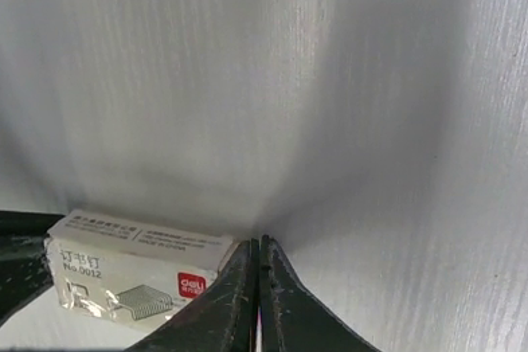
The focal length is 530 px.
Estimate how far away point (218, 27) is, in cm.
12.3
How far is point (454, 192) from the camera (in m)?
0.125
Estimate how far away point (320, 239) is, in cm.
14.4
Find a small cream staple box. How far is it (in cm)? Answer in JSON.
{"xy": [128, 272], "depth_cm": 14.9}
